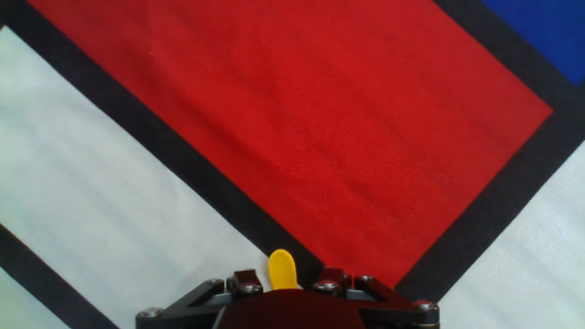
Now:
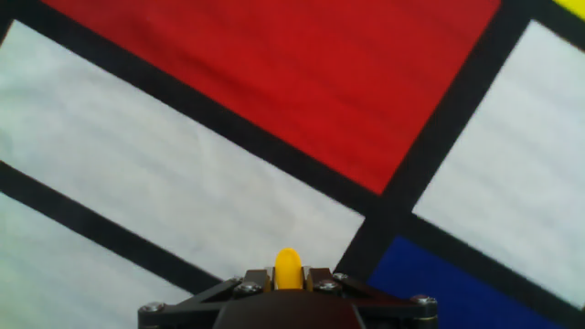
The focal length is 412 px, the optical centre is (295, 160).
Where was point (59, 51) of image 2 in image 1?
[47, 71]
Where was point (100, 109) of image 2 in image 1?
[76, 142]
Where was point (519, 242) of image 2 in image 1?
out of view
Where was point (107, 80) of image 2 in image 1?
[91, 113]
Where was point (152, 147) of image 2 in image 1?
[123, 196]
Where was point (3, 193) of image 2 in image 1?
out of view
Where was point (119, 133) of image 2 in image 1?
[90, 174]
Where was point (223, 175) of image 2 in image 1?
[195, 245]
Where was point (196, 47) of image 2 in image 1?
[198, 97]
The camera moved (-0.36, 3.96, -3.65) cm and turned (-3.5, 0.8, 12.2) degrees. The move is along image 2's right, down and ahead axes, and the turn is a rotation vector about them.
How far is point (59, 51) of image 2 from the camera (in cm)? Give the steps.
Same point in image 1: (47, 71)
Lens distortion: small
Corrected for the turn = (47, 71) rotated by (3.5, -0.8, -12.2) degrees = (20, 100)
Shift in y = 100 − 51 = 49 px
Pixels from centre = 100 − 160 = -60 px
Depth = (focal length × move down − pixels from centre × move ahead) ÷ shift = (412 × 3.96 − (-60) × (-3.65)) ÷ 49 = (1631.52 − 219) ÷ 49 = 1412.52 ÷ 49 = 28.8 cm
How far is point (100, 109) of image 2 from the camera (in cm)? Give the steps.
Same point in image 1: (76, 142)
Lens distortion: small
Corrected for the turn = (76, 142) rotated by (3.5, -0.8, -12.2) degrees = (67, 164)
Shift in y = 164 − 109 = 55 px
Pixels from centre = 164 − 160 = 4 px
Depth = (focal length × move down − pixels from centre × move ahead) ÷ shift = (412 × 3.96 − 4 × (-3.65)) ÷ 55 = (1631.52 − (-14.6)) ÷ 55 = 1646.12 ÷ 55 = 29.9 cm
